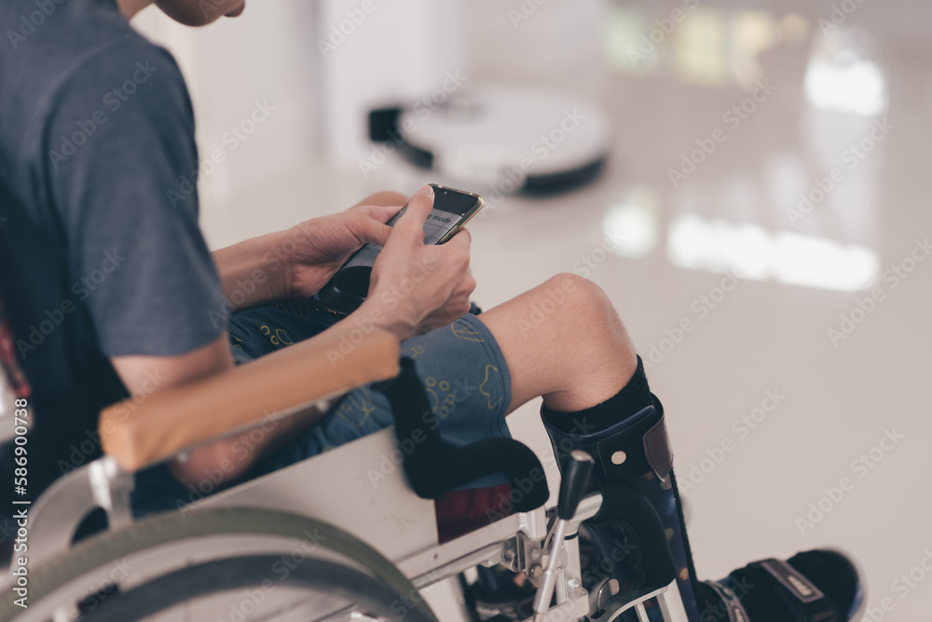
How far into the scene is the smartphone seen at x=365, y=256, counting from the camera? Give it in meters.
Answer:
1.10 m
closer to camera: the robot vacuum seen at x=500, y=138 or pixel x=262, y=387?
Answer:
pixel x=262, y=387
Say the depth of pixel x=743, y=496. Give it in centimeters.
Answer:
146 cm
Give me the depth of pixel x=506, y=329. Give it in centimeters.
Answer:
100 cm
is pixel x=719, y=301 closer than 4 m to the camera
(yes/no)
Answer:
yes
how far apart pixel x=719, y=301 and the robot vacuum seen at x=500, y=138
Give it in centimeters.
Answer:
52 cm
